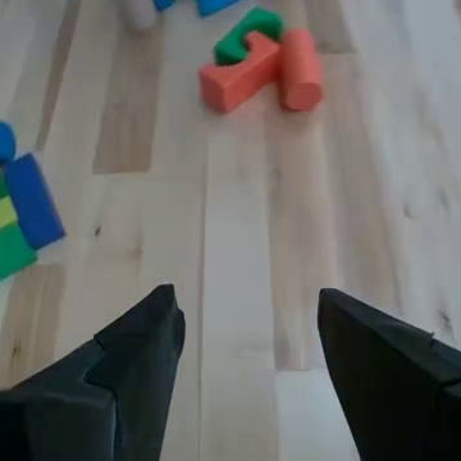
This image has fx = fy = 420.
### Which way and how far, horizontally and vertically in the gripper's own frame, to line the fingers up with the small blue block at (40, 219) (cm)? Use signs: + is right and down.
-13.1, 3.7

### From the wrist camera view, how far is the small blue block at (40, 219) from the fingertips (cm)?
22.4

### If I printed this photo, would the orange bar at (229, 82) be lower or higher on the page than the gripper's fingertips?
higher

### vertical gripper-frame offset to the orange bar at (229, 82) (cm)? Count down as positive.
-5.2

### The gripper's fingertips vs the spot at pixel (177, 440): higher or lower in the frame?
higher

